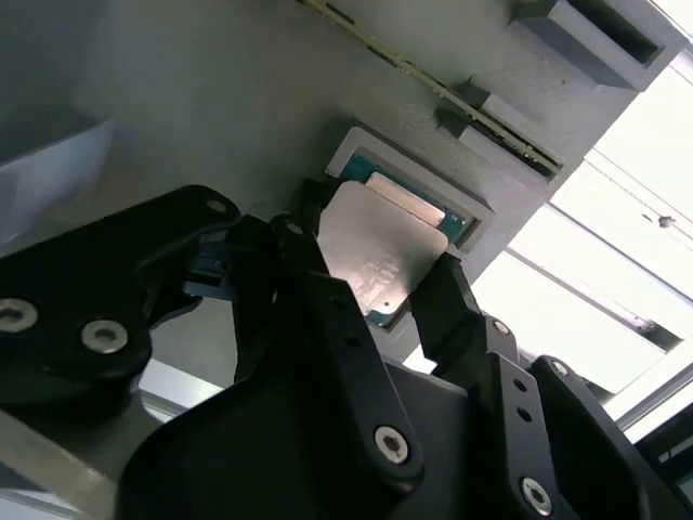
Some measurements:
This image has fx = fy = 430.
Range to the grey fixture block @ <52, 179>? Use centimeters. No need to be exact.
About 12 cm.
Checking: how far is the surface at <476, 308> from my camera right now? Use centimeters. No need to be exact.
About 13 cm.
Please report the distance between the lens and the cpu @ <381, 250>. Use centimeters. No need to be exact.
About 15 cm.
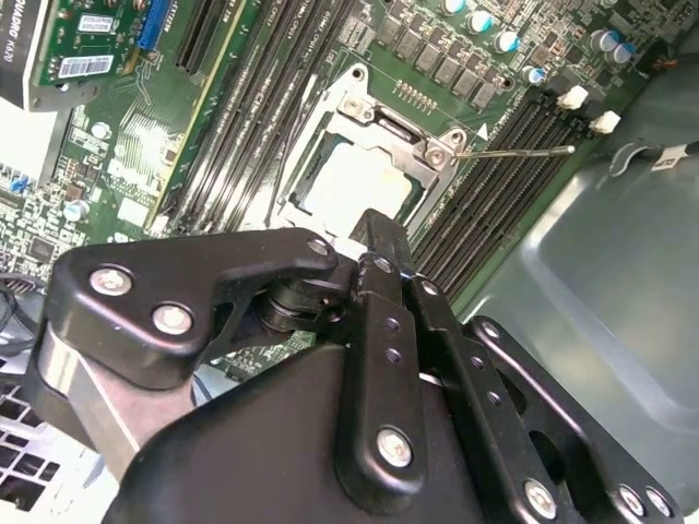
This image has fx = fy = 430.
Range to the cpu @ <354, 186>? Use centimeters. No need to be exact.
About 22 cm.
Checking: how far is the surface at <622, 243> from my camera right now? Use centimeters. No need to be exact.
About 18 cm.
Please report the distance between the lens and the surface at <81, 219>. Use centimeters. No need to be exact.
About 23 cm.
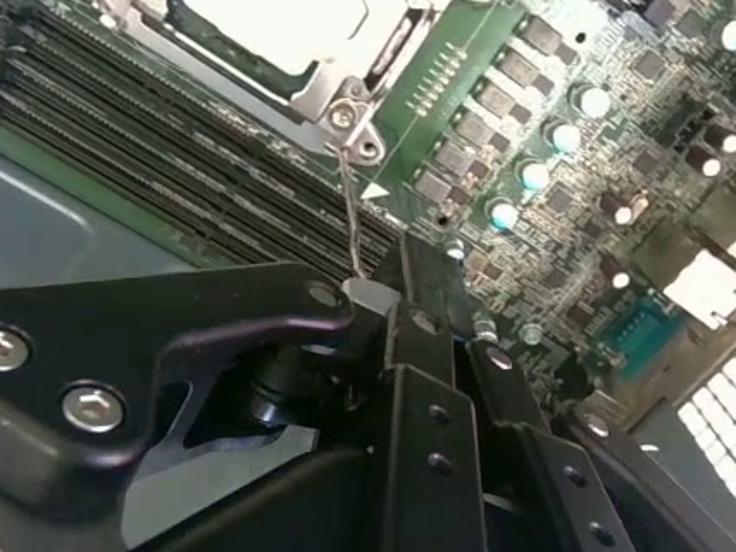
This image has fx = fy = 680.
Range to the surface at <617, 487>? Use centimeters. No need to be exact.
About 11 cm.
Checking: how far is the surface at <697, 235> from my camera right now? Use centimeters. No need to be exact.
About 21 cm.
Please report the distance between the lens and the surface at <731, 71>. Use centimeters. No need to be exact.
About 20 cm.
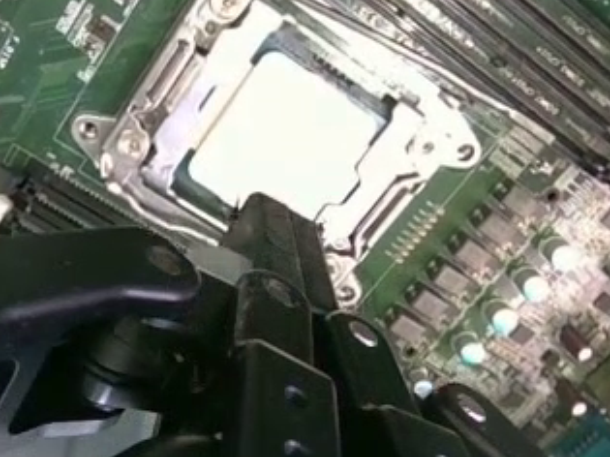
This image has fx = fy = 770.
Range to the cpu @ <281, 140>? Use centimeters. No need to be exact.
About 22 cm.
Checking: how far is the surface at <411, 403> from my camera right now? Use centimeters. No need to be exact.
About 11 cm.
Please report the distance between the lens and the surface at <117, 285>. Use centimeters. No need to be exact.
About 10 cm.
